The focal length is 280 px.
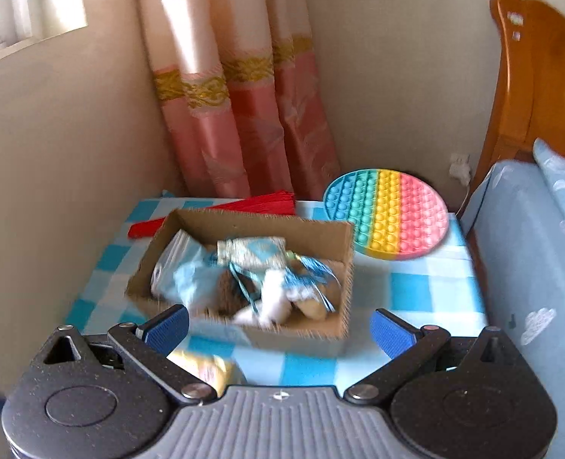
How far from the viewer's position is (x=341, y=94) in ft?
3.022

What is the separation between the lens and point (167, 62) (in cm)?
44.0

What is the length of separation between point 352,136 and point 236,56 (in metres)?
0.680

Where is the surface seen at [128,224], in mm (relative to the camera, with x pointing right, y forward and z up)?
(-277, 458, 12)

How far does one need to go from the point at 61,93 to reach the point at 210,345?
40.4cm

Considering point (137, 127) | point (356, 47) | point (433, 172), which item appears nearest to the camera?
point (137, 127)

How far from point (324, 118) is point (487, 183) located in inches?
24.90

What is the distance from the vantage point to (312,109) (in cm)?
88.3

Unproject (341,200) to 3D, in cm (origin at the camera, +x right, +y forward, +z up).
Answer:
(9.1, 42.9, 4.5)

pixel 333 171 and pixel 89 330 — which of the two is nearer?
pixel 89 330

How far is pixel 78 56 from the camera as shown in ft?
0.934

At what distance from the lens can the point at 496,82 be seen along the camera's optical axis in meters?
0.713

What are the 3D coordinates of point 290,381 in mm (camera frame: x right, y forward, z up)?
(8, 251, -150)

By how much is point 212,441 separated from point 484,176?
1.115 m

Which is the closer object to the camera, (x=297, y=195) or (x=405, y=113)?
(x=297, y=195)

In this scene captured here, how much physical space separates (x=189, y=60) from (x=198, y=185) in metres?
0.314

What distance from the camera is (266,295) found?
0.270 m

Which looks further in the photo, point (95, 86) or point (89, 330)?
point (95, 86)

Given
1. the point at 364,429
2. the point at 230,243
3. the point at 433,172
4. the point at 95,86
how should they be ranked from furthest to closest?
the point at 433,172, the point at 95,86, the point at 230,243, the point at 364,429

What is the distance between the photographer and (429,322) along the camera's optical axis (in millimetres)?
281

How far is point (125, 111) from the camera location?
16.85 inches

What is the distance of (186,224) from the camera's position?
36.0 centimetres

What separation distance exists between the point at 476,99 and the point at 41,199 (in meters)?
1.241
